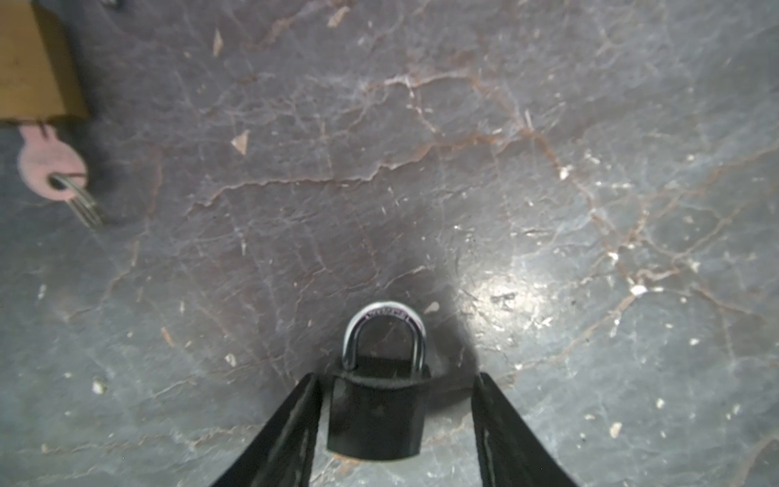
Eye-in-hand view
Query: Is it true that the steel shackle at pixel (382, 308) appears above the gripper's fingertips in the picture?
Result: yes
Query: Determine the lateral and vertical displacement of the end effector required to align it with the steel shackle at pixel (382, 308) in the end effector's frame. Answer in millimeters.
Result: 3mm to the left / 26mm up
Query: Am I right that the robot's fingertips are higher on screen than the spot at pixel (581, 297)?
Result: no
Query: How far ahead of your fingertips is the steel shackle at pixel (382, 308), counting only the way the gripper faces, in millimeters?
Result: 10mm
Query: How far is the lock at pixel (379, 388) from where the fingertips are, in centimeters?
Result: 1.3cm
